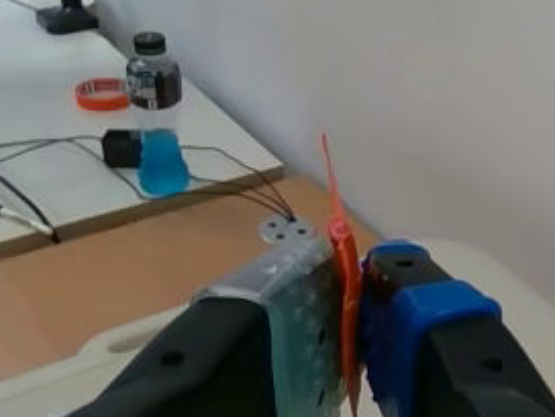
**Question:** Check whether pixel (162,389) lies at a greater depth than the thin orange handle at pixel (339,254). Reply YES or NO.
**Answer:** NO

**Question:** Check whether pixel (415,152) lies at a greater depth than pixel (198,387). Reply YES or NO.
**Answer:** YES

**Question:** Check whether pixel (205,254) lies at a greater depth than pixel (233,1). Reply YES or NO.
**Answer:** NO

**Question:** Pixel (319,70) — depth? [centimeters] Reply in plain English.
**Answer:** Depth: 112.1 centimeters.

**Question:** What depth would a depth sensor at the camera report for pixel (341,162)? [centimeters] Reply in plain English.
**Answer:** 113.2 centimeters from the camera.

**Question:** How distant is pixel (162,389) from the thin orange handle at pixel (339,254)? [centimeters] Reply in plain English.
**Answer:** roughly 4.4 centimeters

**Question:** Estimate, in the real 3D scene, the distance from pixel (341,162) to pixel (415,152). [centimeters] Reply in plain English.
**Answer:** I'd say 17.8 centimeters.

